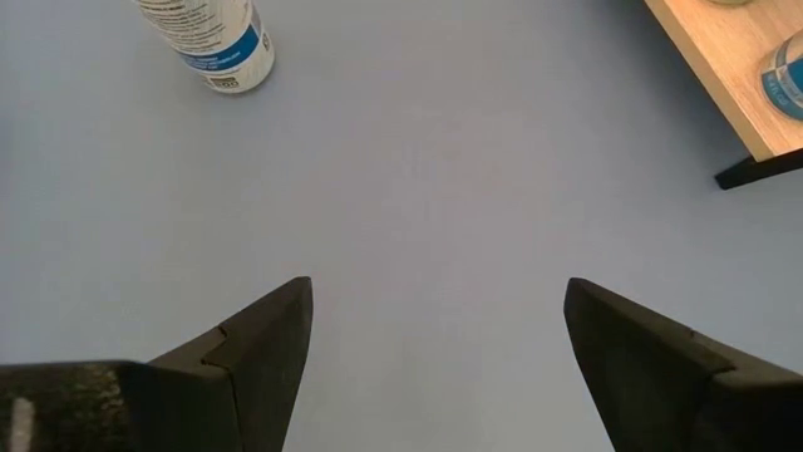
1. Which direction should the gripper move sideways to line up with the can at 782,70?
right
2. If we moved the white canned beverage at 210,29 instead of the camera, which way sideways would it need to go to be horizontally centred in the photo?
right
3. Picture the gripper moving 7 centimeters forward the way it points: would its fingertips end up past the white canned beverage at 210,29?
no
